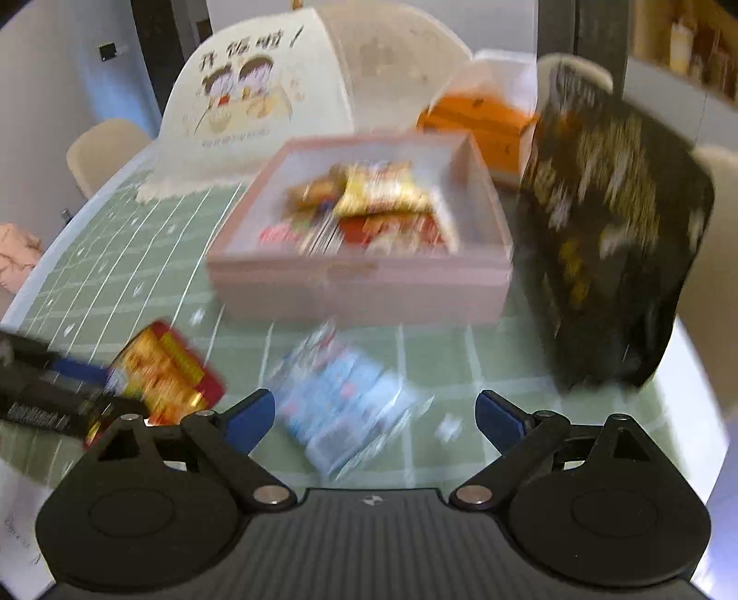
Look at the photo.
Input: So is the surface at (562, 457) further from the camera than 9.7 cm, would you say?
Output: No
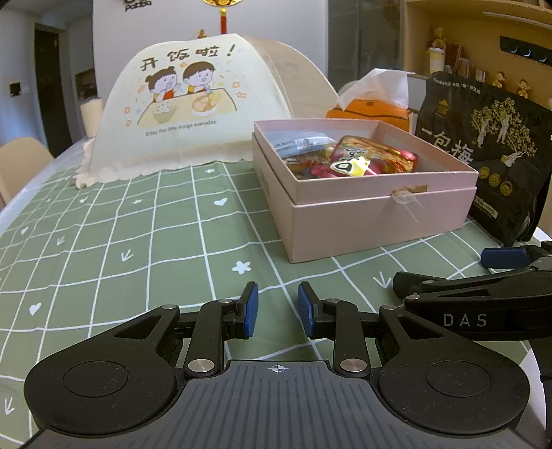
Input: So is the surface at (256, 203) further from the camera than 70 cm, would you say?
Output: No
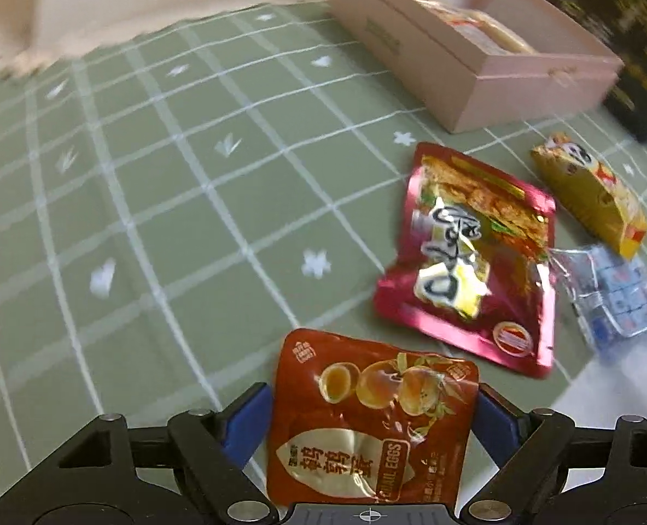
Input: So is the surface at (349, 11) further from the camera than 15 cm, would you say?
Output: Yes
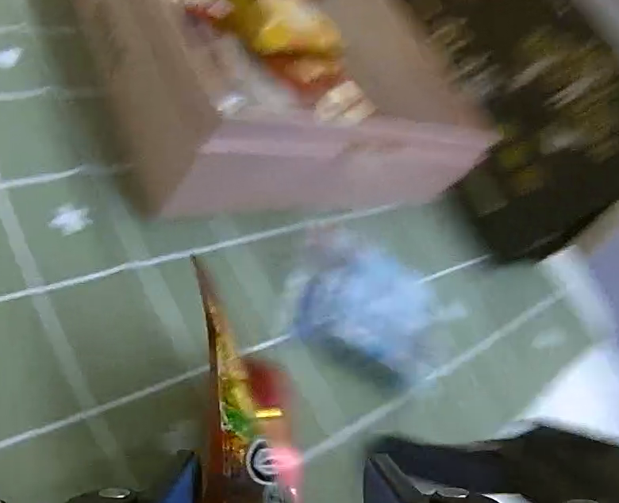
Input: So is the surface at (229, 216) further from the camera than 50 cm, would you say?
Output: No
